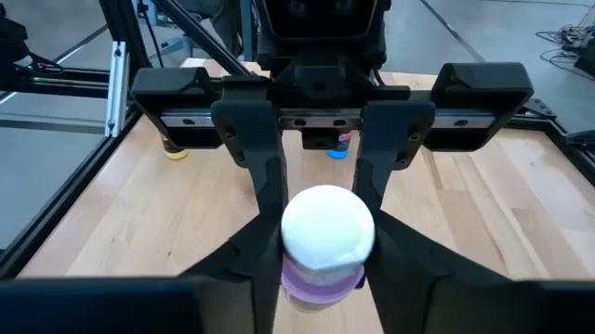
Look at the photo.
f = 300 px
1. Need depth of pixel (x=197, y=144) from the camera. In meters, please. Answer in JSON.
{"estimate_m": 0.186}
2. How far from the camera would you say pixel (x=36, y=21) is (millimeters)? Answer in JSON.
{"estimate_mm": 2813}
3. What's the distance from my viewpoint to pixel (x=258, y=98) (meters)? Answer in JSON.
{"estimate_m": 0.138}
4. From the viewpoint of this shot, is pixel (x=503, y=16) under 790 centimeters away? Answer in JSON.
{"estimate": true}
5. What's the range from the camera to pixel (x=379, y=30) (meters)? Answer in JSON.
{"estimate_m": 0.138}
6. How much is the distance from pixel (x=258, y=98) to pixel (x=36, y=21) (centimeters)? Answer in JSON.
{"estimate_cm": 383.4}
